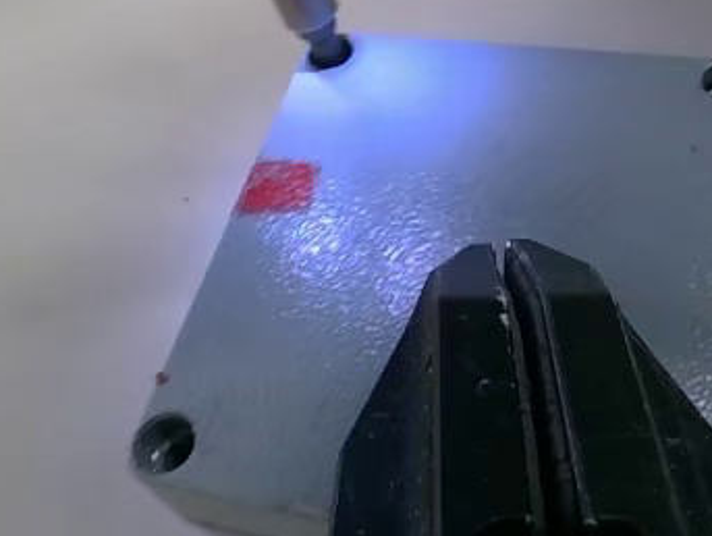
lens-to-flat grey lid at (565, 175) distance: 10.9 cm.
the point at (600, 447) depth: 6.2 cm.
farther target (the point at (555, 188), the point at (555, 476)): The point at (555, 188).
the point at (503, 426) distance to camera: 6.5 cm.
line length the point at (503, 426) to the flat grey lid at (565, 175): 5.3 cm.
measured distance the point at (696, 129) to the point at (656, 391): 5.5 cm.
